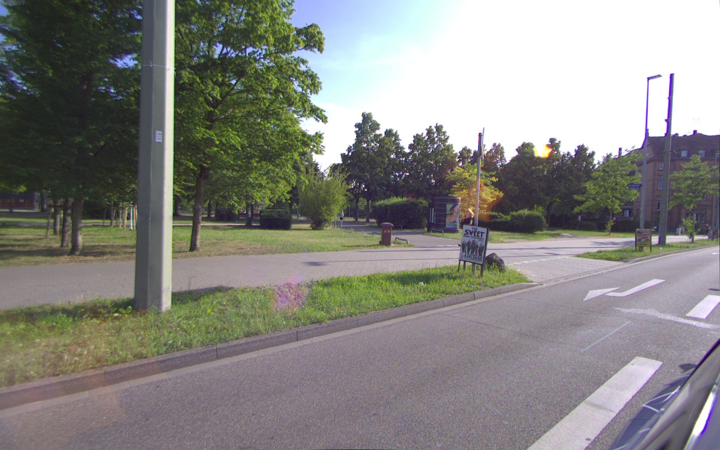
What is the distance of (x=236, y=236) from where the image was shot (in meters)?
17.4

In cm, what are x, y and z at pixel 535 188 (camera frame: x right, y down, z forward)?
(2662, -457, 5485)

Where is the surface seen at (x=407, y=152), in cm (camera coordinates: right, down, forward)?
(762, -963, 5437)

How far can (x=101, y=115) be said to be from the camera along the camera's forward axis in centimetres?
884

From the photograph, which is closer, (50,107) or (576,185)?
(50,107)

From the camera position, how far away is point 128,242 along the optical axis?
13763mm

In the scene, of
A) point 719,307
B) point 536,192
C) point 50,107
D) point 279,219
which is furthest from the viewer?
point 536,192

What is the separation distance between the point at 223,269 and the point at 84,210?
15.5 feet

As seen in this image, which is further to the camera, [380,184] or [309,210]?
[380,184]

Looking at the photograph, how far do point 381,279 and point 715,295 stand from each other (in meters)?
6.99

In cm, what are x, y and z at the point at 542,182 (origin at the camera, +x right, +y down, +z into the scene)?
(2642, -527, 5269)

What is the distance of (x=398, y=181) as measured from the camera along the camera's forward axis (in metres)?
49.7

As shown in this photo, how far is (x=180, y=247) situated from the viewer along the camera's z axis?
39.8 feet

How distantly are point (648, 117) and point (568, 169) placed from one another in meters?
38.1

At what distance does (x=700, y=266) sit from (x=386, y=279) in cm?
1266

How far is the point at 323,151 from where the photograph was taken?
13.8 meters

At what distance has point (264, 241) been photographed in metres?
15.2

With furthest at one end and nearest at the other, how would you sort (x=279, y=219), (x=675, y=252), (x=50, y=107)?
(x=279, y=219)
(x=675, y=252)
(x=50, y=107)

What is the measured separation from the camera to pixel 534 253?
14829mm

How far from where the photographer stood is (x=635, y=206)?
76.8 m

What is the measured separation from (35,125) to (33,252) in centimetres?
342

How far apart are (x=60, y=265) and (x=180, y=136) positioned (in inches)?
143

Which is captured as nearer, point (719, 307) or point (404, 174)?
point (719, 307)
